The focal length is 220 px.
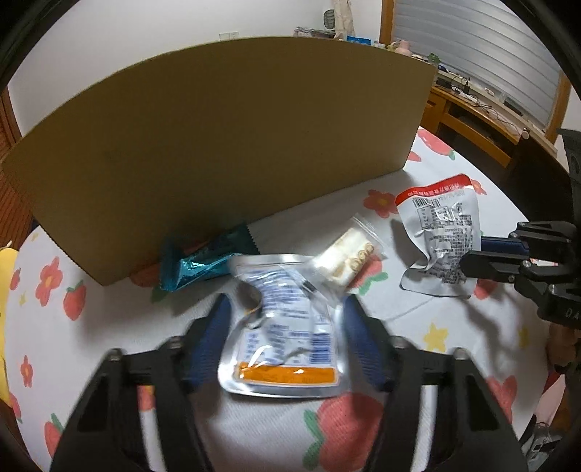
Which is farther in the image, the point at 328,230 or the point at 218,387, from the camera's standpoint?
the point at 328,230

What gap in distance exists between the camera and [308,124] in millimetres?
115

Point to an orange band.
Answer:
(287, 374)

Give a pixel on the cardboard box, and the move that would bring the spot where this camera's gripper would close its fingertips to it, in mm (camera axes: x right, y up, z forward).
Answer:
(232, 145), offset (-28, 83, -27)

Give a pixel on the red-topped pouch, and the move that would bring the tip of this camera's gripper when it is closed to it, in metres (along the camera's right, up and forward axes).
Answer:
(439, 232), offset (0.100, 0.040, -0.007)

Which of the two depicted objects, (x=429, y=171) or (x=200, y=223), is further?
(x=429, y=171)

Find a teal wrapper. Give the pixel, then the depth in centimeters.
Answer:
[203, 264], 11.7 centimeters

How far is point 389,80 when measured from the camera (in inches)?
4.35

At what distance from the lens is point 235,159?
11.1 centimetres

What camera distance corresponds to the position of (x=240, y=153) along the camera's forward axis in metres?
0.109

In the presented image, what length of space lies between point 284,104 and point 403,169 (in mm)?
172

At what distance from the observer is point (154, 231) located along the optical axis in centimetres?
11.7

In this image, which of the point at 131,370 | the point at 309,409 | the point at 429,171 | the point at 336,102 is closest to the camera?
the point at 131,370

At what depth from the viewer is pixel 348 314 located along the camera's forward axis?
107 mm

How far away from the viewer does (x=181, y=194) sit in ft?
0.358

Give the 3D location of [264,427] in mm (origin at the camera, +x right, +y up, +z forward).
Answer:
(-12, -93, 82)

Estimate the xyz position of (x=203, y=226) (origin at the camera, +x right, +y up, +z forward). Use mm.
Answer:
(-55, 9, 136)

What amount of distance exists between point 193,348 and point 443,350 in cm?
13.9

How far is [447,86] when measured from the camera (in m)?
0.910

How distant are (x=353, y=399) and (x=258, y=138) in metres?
0.146

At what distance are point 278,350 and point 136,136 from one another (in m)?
0.116
